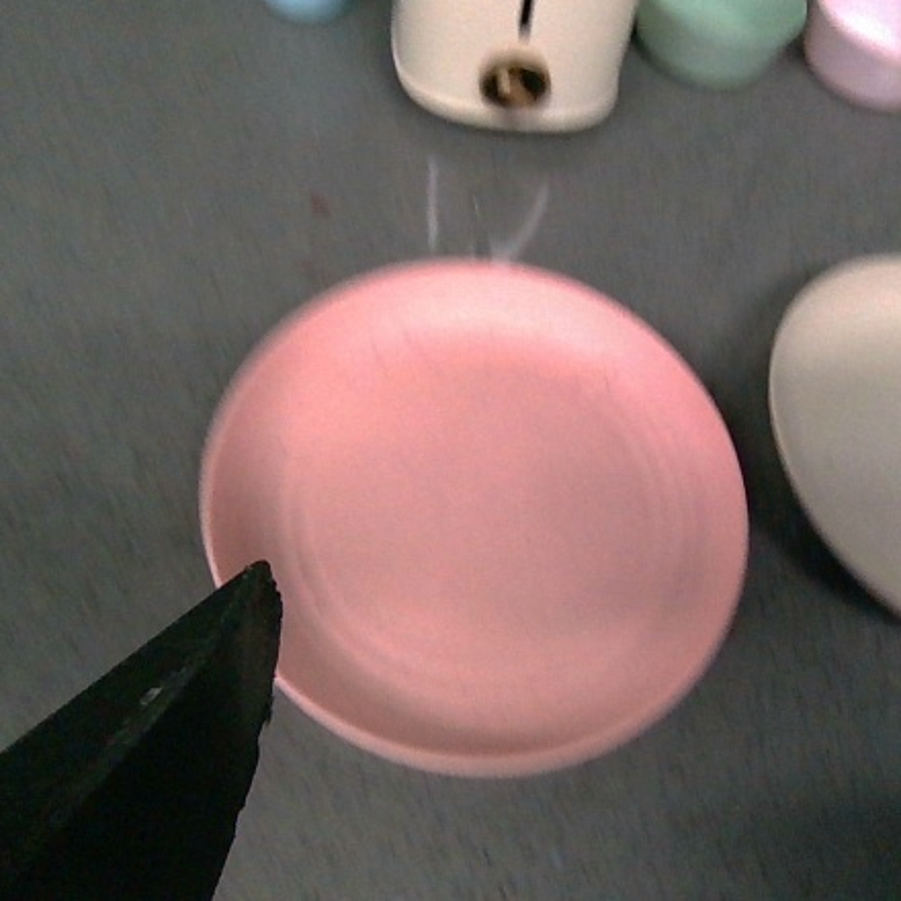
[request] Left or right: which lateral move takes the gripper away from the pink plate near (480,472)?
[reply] Right
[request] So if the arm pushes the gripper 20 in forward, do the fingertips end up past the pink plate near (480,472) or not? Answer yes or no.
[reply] Yes
